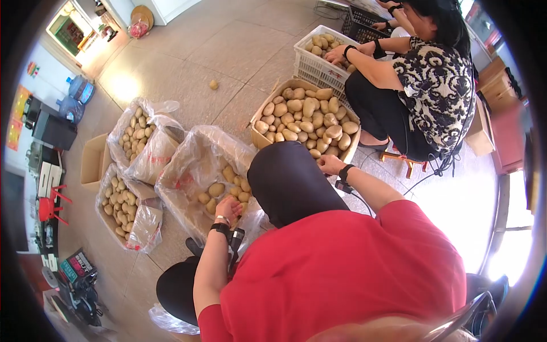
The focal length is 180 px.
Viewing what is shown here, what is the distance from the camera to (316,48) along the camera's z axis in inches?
27.46

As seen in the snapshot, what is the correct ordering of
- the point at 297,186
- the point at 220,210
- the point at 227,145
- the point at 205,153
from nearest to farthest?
the point at 297,186
the point at 220,210
the point at 227,145
the point at 205,153

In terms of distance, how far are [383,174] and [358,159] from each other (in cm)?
18.3

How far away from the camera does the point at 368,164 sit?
838 millimetres

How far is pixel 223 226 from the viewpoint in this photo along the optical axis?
47.4cm

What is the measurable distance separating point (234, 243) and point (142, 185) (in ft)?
2.025

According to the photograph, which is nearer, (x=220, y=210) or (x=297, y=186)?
(x=297, y=186)

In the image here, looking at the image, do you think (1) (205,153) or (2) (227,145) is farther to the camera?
(1) (205,153)

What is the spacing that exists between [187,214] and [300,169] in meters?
0.510

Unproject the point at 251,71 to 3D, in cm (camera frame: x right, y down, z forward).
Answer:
(-12.8, -64.1, 97.9)

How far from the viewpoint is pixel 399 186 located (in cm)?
81.3

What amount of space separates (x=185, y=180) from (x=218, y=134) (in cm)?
32.5

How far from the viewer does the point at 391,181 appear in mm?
818

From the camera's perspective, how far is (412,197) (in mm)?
798

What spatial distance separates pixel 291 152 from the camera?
367 mm

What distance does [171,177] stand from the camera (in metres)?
0.698

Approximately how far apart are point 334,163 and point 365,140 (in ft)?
1.291

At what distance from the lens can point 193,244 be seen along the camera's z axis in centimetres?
76.3

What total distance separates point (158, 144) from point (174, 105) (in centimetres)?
23.4

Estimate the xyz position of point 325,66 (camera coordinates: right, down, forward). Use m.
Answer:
(0.257, -0.497, 0.690)

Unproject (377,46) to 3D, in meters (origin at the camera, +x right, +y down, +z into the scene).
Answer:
(0.503, -0.592, 0.547)

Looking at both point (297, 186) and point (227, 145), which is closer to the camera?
point (297, 186)

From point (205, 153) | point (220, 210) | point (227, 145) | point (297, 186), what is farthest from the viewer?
point (205, 153)
